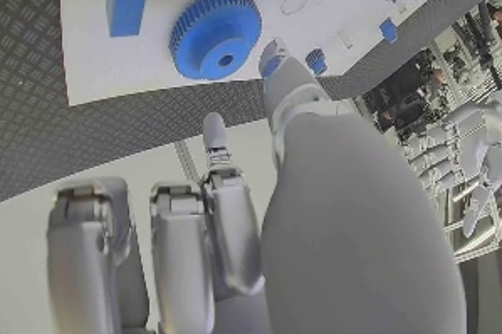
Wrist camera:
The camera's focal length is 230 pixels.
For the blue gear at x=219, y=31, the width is 6 cm.
